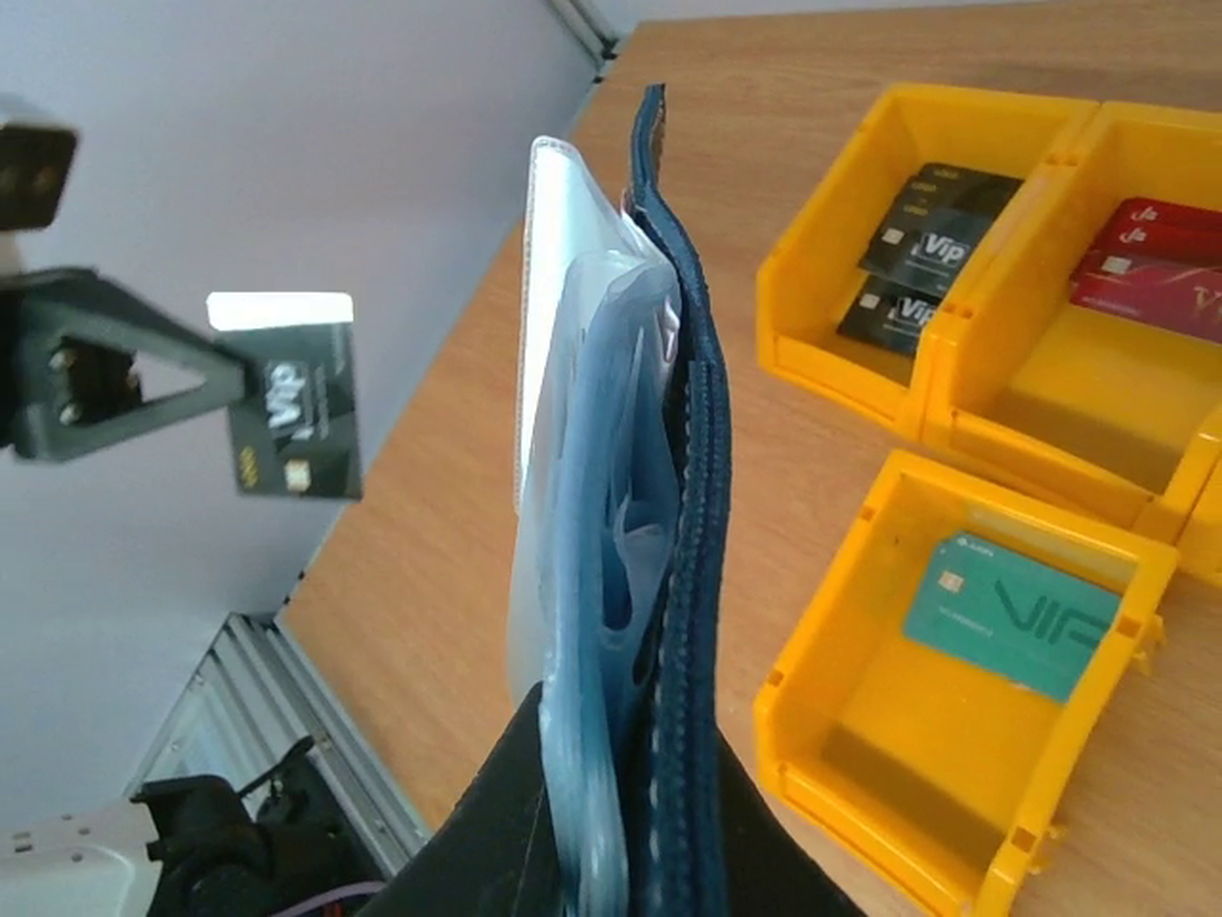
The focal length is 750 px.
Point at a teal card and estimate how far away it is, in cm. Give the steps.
Position in the image: (1003, 612)
Edge pixels: (988, 669), (1034, 560)
Apparent size = √((1034 - 988)² + (669 - 560)²) = 118 px
True size ≈ 5.8 cm
Depth = focal length × true size / apparent size = 750 × 5.8 / 118 = 36.9 cm
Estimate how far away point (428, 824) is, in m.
0.542
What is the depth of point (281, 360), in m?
0.293
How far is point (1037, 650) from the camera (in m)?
0.353
